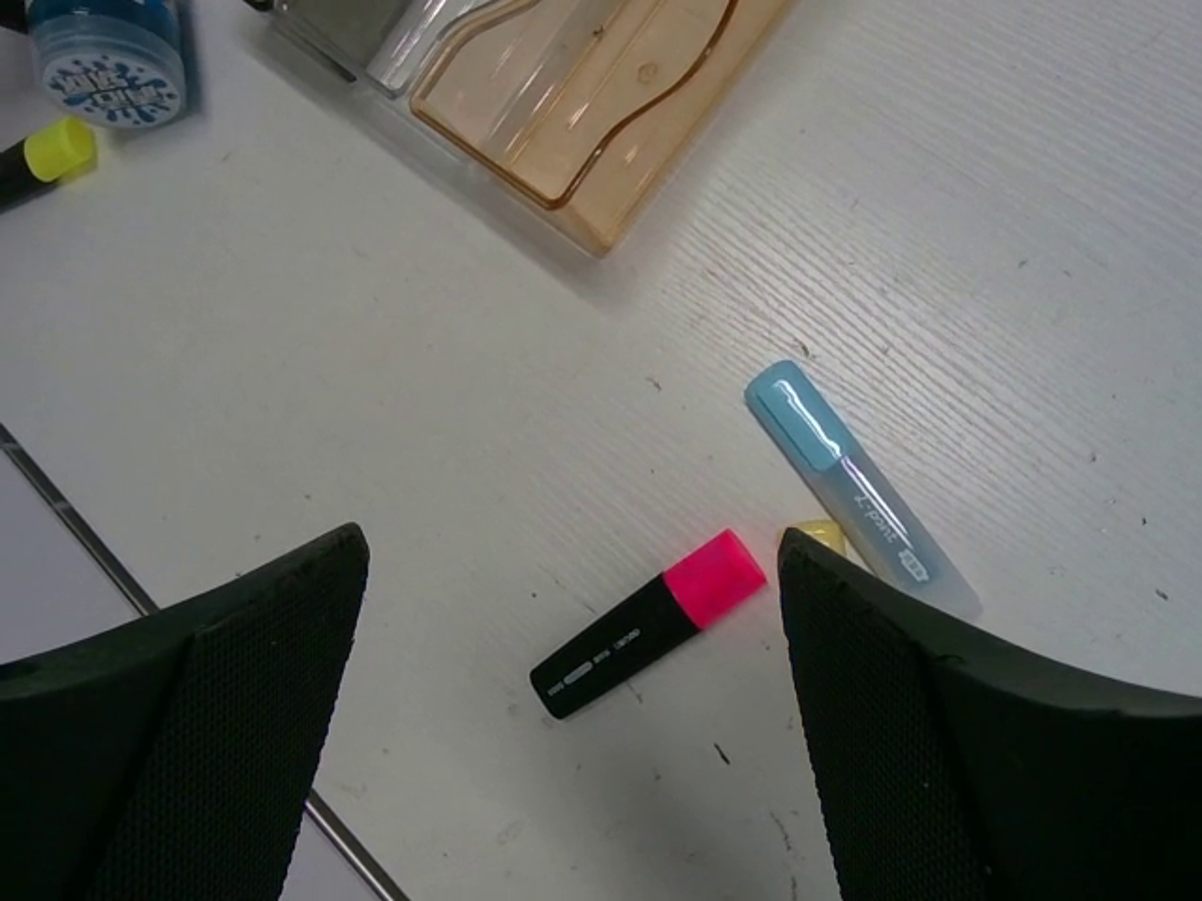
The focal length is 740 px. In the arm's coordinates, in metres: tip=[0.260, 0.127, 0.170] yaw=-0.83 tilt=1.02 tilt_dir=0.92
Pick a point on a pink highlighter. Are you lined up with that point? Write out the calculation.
Pink highlighter: at (686, 599)
Going straight down, the gripper lands at: (694, 541)
Offset right in the image ~ 0.000 m
Offset up in the image ~ -0.023 m
Image right, in the arm's axes = (cos(yaw), sin(yaw)) = (cos(-0.83), sin(-0.83)) = (0.675, -0.738)
Image up, in the arm's axes = (-sin(yaw), cos(yaw)) = (0.738, 0.675)
Move = offset right * image right + offset up * image up = 0.000 * (0.675, -0.738) + (-0.023) * (0.738, 0.675) = (-0.017, -0.016) m
Target = tip + move = (0.260, 0.127) + (-0.017, -0.016) = (0.243, 0.111) m
Distance to move = sqrt((-0.017)**2 + (-0.016)**2) = 0.023 m
Lined up (within 0.02 m)? 0.023 >= 0.02, so no
